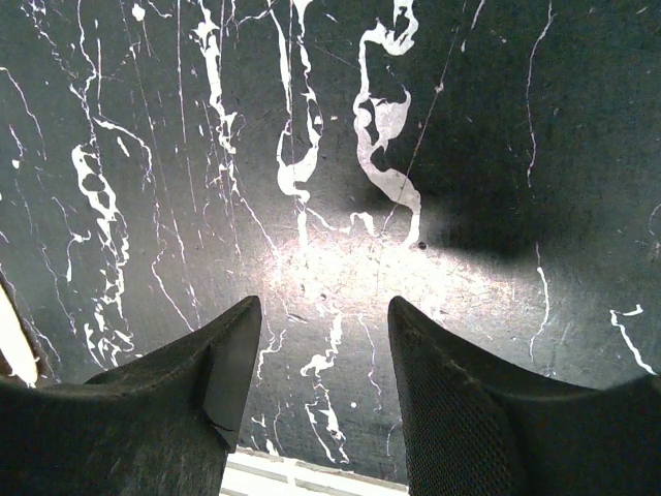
Say how far the surface at column 240, row 269 is from the surface at column 172, row 338. (Unit: centimetres) Digits only. 7.9
Say how far the surface at column 258, row 466 is from the surface at column 569, row 65. (Unit: centimetres) Digits only. 28.0
Say how far the surface at column 85, row 169 is from the surface at column 436, row 445. (Unit: centimetres) Digits only. 23.3
What distance separates the surface at column 339, row 74 from the camera, in centimetres? Digits only. 16.0
Taking 50cm as the threshold, is the surface at column 172, row 338 beyond it from the camera? Write 1 for yes and 0 for no. 0
Find the distance between the surface at column 569, row 65 and the camera. (Unit: centimetres) Digits only. 13.2
